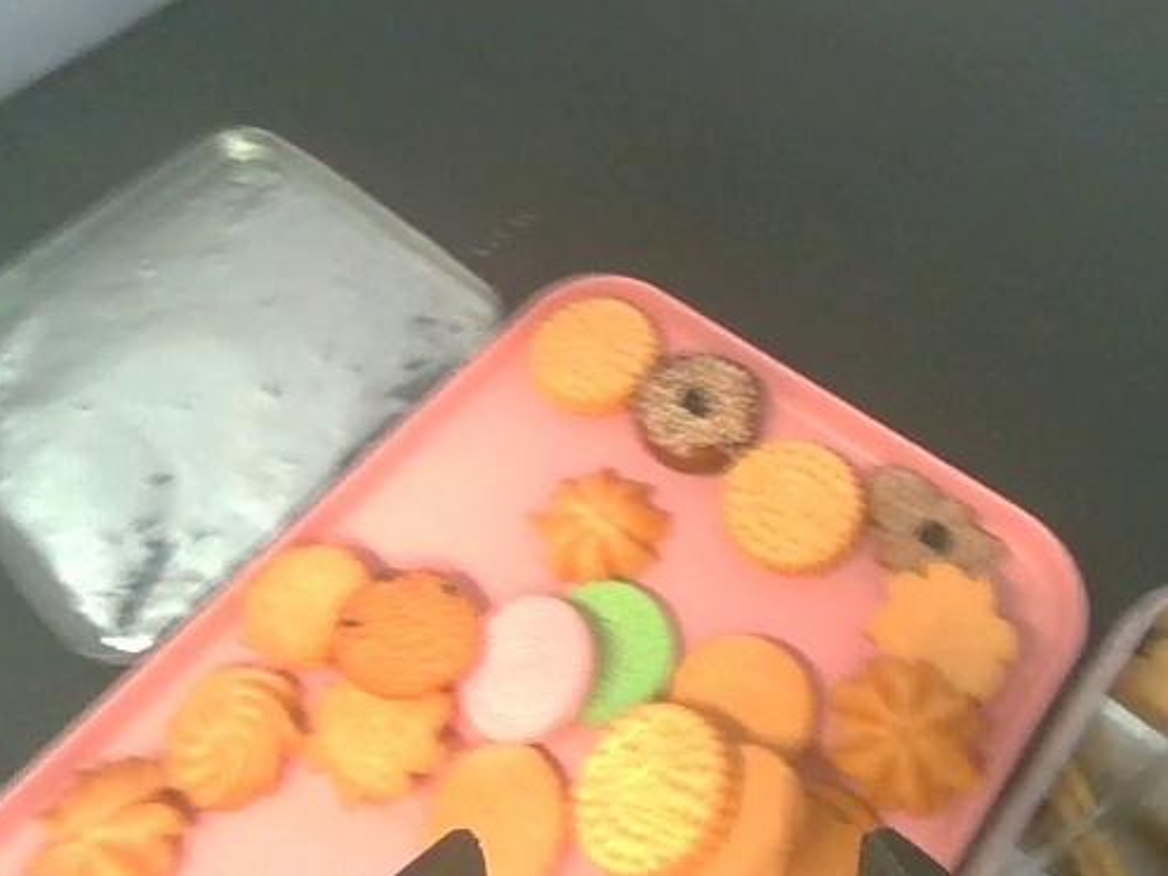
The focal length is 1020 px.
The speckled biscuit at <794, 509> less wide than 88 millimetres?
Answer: Yep.
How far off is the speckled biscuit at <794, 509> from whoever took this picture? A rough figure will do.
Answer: 332 millimetres.
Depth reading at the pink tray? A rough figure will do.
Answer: 352 millimetres.
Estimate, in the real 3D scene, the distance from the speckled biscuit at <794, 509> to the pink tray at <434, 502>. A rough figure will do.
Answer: 123 millimetres.
